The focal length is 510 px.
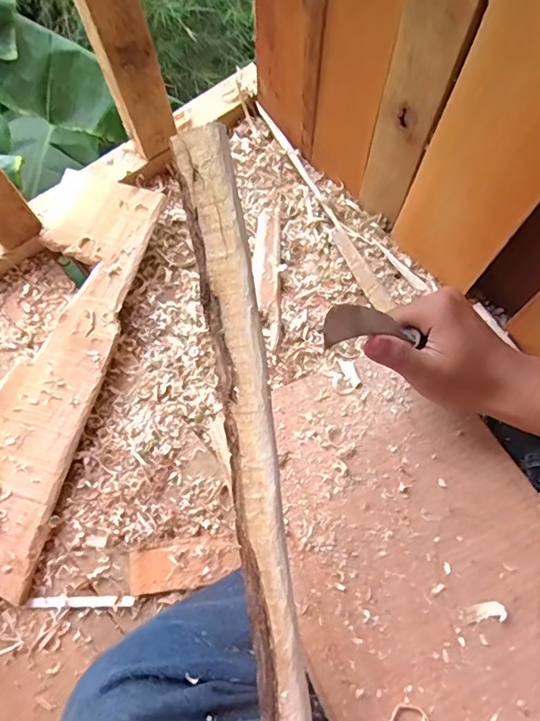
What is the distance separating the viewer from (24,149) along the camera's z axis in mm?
1942

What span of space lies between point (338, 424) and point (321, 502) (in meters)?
0.063

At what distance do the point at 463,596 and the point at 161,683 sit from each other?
0.192m

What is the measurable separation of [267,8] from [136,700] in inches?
24.08

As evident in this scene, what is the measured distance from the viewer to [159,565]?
51.8 cm

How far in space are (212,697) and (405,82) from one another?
19.51 inches

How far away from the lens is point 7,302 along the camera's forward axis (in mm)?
619

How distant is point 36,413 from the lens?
55.0 cm

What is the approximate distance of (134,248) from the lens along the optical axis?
1.968 ft

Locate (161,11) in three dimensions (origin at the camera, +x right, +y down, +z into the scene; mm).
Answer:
(-491, -1584, 2335)

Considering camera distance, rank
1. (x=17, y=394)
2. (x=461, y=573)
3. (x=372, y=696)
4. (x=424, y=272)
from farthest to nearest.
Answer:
(x=424, y=272) > (x=17, y=394) > (x=461, y=573) > (x=372, y=696)

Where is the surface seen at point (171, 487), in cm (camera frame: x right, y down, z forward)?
(-10.6, 13.7, 55.2)

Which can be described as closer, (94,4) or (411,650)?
(411,650)

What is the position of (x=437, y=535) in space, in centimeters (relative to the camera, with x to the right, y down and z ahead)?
(11.4, 11.9, 34.9)

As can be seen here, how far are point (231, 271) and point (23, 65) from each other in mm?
1472

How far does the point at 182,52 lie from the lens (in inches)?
99.87

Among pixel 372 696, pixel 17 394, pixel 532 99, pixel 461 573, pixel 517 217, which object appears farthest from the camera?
pixel 17 394

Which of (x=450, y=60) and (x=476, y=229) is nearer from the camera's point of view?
(x=450, y=60)

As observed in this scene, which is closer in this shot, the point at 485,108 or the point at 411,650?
the point at 411,650

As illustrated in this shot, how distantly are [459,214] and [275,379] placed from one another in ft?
0.848

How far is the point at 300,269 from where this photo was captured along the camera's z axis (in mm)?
626

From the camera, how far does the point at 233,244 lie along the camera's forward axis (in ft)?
0.851

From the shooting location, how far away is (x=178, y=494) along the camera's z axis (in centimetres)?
55.0
